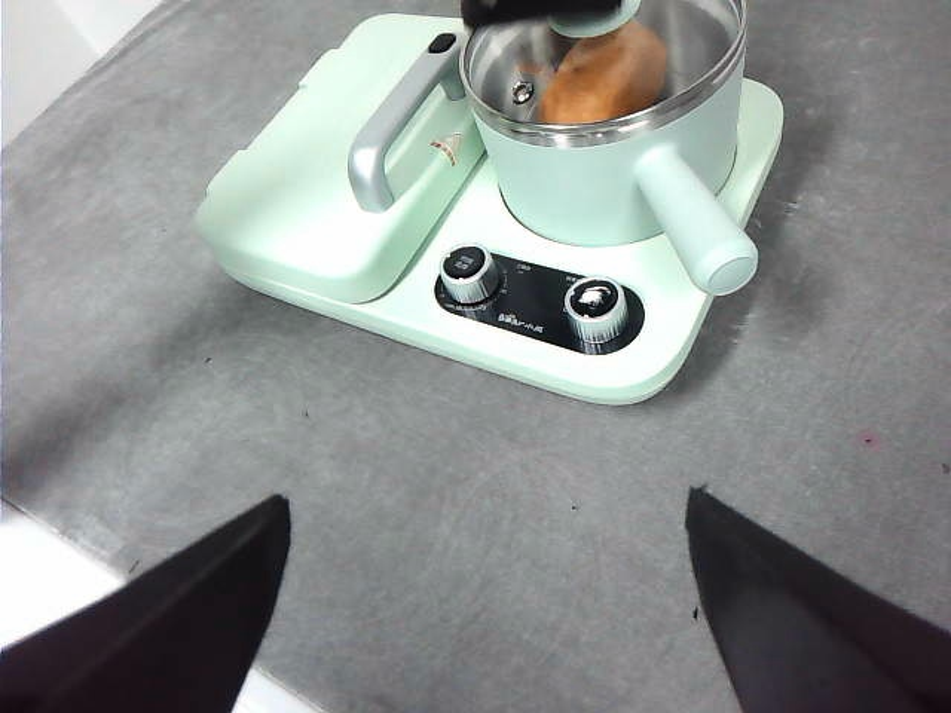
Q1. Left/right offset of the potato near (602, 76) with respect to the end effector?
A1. 63 millimeters right

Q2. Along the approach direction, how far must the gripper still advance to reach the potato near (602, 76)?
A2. 296 millimeters

